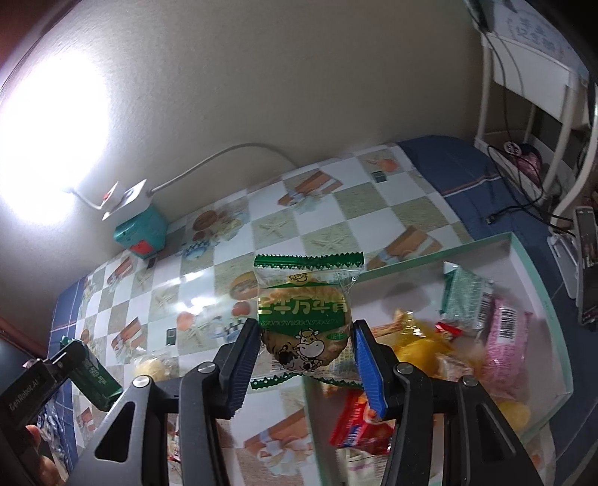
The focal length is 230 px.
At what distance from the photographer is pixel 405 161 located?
1.121 ft

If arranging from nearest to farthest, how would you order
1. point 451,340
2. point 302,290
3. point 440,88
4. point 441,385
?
point 441,385 < point 302,290 < point 451,340 < point 440,88

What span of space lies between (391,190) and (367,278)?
16.8 centimetres

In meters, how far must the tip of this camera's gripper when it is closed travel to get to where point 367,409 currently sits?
0.099

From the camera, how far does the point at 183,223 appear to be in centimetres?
40.3

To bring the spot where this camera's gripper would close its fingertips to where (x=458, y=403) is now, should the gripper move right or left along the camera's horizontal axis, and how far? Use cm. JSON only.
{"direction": "right", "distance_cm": 5.1}

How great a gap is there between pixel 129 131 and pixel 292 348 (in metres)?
0.408

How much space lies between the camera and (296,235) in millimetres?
317

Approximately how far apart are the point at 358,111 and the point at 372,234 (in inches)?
9.40

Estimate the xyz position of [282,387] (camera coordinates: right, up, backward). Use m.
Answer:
(-0.022, -0.129, -0.215)

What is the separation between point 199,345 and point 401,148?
478 mm

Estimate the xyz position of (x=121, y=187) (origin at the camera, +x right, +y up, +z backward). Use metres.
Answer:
(-0.309, 0.129, -0.285)

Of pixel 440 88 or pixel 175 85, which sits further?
pixel 440 88

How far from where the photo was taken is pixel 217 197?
0.404 meters

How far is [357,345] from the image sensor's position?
0.100m

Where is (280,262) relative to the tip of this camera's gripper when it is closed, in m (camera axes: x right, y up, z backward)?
(-0.015, 0.037, -0.004)

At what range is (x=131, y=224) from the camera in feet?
1.016

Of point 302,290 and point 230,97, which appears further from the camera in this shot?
point 230,97

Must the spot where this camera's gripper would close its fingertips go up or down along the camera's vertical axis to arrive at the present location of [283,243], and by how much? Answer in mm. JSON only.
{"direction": "up", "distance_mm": 63}

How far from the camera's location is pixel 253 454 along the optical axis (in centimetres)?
17.7

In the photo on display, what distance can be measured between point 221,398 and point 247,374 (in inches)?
0.92

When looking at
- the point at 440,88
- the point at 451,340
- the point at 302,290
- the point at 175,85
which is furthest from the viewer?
the point at 440,88

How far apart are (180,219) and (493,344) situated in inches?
20.90

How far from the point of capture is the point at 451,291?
0.196 metres

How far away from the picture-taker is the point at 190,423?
46 millimetres

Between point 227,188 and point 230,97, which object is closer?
point 230,97

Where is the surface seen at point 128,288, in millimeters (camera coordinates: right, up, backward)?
(-340, -49, -352)
